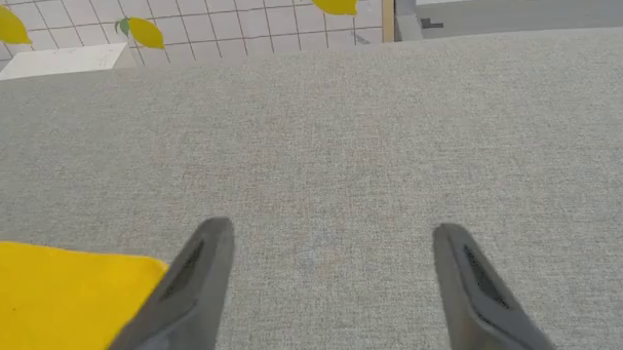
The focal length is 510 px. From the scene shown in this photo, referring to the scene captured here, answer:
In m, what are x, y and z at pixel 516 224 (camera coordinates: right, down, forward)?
(0.094, 0.023, 0.228)

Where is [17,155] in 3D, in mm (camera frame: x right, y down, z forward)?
(-179, -12, 308)

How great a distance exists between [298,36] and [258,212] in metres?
0.676

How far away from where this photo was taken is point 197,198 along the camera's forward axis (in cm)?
26.1

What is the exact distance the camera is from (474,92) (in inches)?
12.28

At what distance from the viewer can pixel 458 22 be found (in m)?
1.016

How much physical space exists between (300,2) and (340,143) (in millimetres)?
607

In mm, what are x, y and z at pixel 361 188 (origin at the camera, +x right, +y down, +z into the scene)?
(26, 7, 255)

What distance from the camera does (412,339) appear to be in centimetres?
19.0

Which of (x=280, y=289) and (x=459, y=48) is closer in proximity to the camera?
(x=280, y=289)

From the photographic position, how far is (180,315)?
78 millimetres

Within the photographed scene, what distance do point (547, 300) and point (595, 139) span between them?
11.5 centimetres

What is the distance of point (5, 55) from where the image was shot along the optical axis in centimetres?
92.5

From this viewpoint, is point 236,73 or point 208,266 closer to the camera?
point 208,266

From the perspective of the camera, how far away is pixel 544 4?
984 millimetres

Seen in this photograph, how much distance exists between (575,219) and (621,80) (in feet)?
0.449

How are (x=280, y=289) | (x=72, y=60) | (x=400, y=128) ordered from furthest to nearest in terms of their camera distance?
(x=72, y=60) > (x=400, y=128) > (x=280, y=289)

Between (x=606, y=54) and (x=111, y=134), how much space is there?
12.94 inches

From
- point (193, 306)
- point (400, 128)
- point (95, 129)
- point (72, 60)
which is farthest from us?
point (72, 60)

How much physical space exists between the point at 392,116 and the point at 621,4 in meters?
0.922

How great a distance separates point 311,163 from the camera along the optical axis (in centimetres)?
27.3

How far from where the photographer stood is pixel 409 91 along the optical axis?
32.1 centimetres

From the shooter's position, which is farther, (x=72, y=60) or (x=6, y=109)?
(x=72, y=60)
